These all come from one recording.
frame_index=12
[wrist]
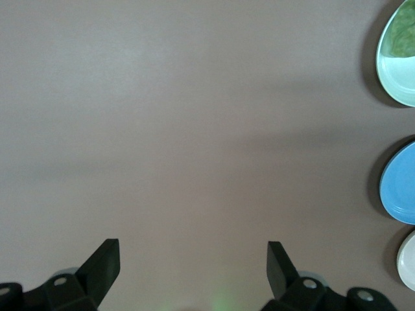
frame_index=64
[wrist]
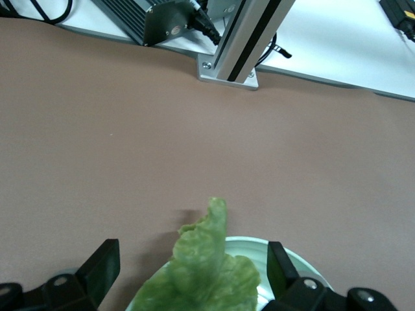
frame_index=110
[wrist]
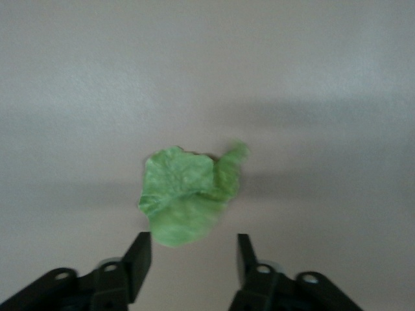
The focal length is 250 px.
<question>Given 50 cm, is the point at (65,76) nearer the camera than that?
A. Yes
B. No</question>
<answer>A</answer>
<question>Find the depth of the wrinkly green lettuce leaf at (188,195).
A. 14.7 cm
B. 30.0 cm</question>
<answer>B</answer>
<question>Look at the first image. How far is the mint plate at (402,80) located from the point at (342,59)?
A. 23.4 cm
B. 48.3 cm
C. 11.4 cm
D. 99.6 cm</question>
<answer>C</answer>
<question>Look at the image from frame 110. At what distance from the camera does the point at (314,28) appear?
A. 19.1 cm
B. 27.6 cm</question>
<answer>B</answer>
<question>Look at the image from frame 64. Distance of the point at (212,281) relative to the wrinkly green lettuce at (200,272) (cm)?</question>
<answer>1.2 cm.</answer>
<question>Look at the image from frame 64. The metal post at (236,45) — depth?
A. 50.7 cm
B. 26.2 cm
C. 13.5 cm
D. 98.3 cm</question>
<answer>B</answer>
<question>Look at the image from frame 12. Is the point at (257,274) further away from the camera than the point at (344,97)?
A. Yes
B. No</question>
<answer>A</answer>
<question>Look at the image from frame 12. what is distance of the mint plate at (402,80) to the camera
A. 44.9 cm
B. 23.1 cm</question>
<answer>A</answer>
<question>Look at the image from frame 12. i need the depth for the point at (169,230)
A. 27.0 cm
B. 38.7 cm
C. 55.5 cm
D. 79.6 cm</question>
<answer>C</answer>
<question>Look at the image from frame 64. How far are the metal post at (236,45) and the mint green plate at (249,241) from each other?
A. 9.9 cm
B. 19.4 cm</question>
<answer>B</answer>
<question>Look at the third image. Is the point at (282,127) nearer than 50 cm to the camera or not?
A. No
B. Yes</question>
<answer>B</answer>
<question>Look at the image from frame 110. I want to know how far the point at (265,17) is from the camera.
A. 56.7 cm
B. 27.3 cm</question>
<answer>B</answer>
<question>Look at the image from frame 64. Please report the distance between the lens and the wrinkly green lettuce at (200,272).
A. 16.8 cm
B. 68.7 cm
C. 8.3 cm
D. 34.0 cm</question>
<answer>A</answer>
